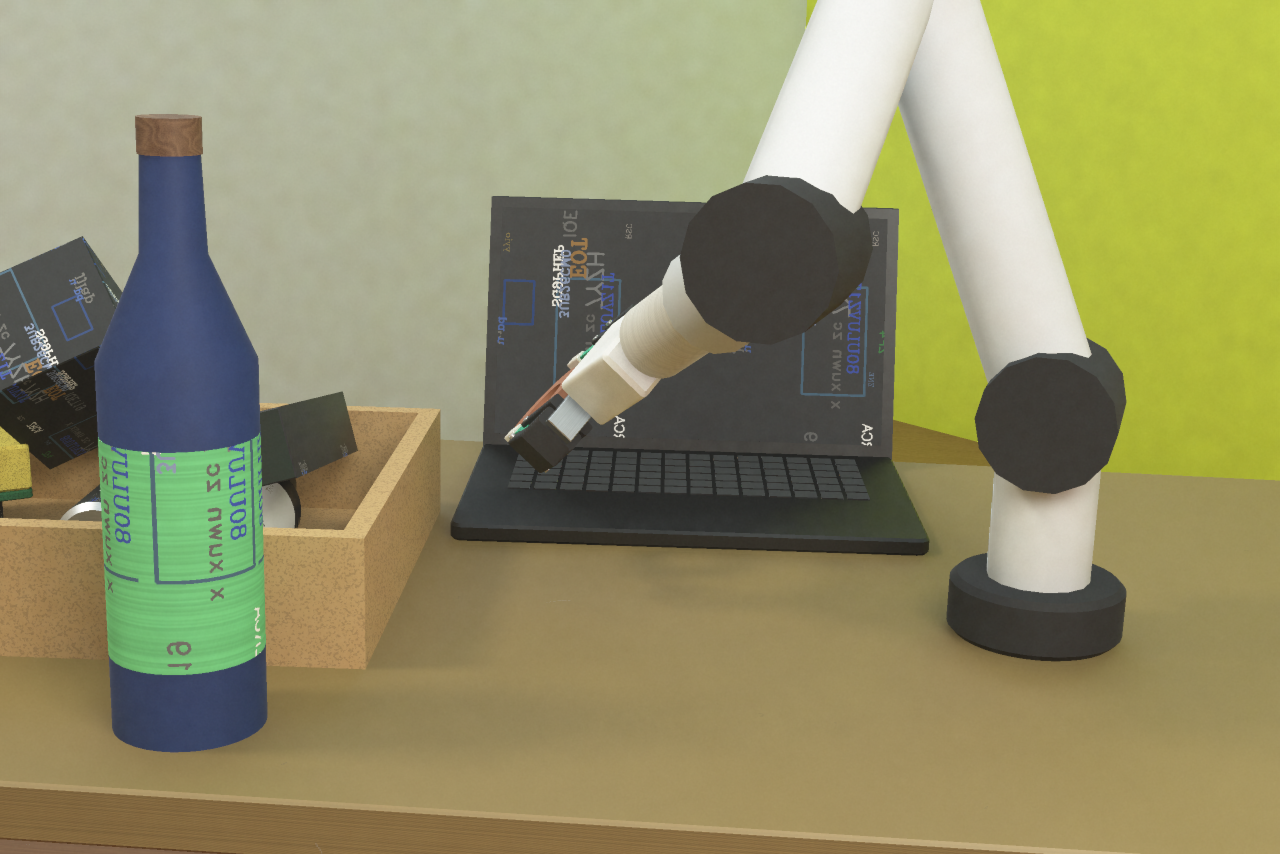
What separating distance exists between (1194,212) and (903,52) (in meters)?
3.249

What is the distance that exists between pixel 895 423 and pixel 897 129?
78.8 cm

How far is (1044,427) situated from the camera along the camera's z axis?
3.138ft

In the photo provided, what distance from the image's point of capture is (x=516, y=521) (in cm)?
117.2

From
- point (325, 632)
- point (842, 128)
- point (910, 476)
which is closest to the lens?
point (842, 128)

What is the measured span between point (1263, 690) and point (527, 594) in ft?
1.416

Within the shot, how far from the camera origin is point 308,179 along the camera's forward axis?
12.619 feet

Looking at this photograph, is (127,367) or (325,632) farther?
(325,632)

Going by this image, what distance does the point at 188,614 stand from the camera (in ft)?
2.680

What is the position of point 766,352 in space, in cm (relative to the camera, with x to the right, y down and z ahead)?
(10.1, -5.9, 137.0)

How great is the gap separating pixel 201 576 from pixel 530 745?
180mm

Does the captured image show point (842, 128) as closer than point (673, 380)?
Yes

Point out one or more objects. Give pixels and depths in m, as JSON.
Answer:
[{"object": "bottle", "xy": [180, 474], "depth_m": 0.800}, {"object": "box", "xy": [53, 349], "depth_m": 1.033}]

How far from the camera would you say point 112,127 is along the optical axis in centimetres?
352.6

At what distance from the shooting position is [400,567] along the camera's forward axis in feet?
3.457

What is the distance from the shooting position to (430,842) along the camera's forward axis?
786 millimetres

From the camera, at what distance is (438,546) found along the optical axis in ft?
3.782

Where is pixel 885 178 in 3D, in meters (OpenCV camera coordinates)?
(0.659, -0.667, 4.620)
